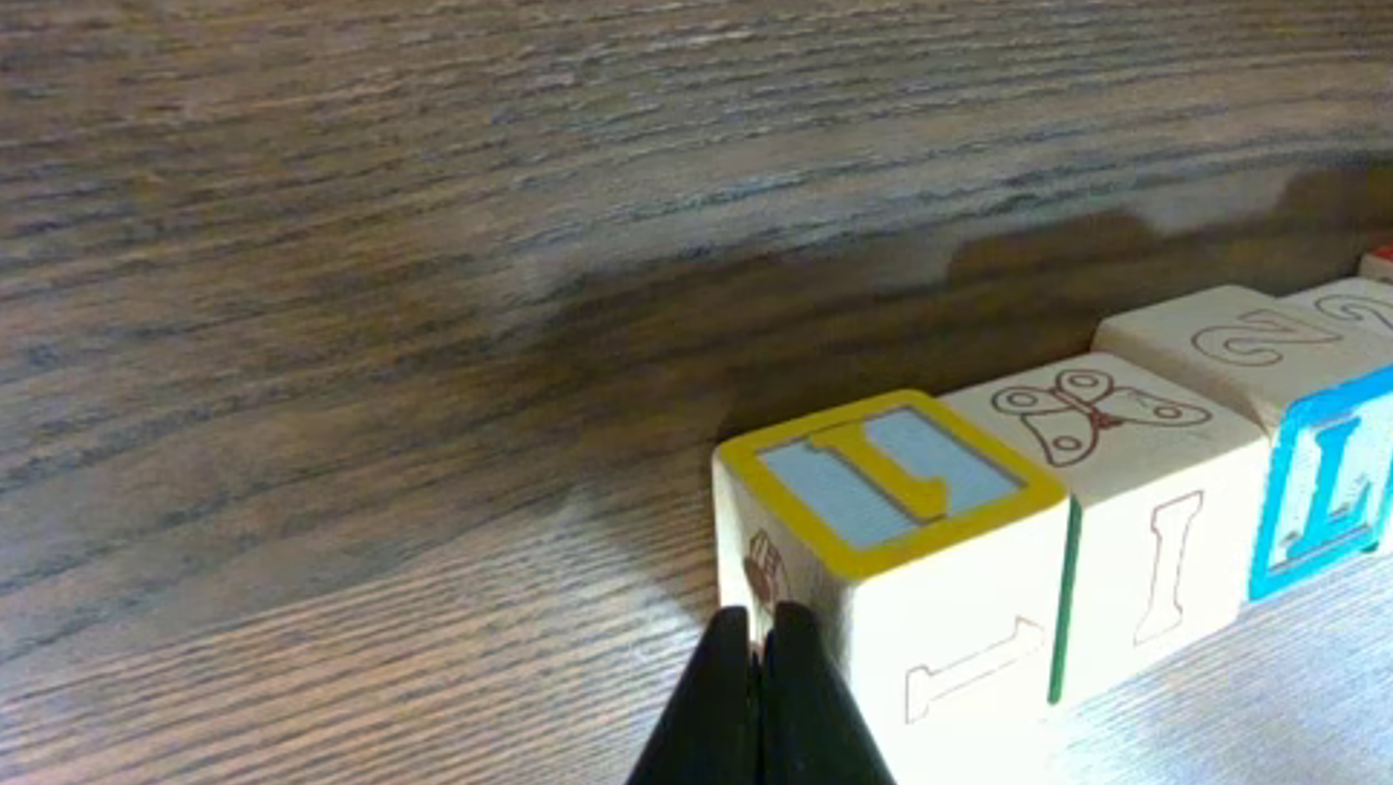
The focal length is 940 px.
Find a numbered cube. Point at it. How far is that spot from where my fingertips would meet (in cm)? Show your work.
Where the fingertips would meet: at (759, 654), depth ≈ 9.5 cm
Numbered cube: at (1328, 388), depth ≈ 11.8 cm
Ahead = object depth − fingertip depth = 11.8 − 9.5 = 2.3 cm
Right of the fingertips ≈ 7.2 cm
Down from the fingertips ≈ -2.5 cm
Straight-line distance = √(ahead² + right² + down²) = √(2.3² + 7.2² + (-2.5)²) = 8.0 cm
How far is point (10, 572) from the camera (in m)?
0.082
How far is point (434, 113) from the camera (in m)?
0.086
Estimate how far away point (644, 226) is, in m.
0.099
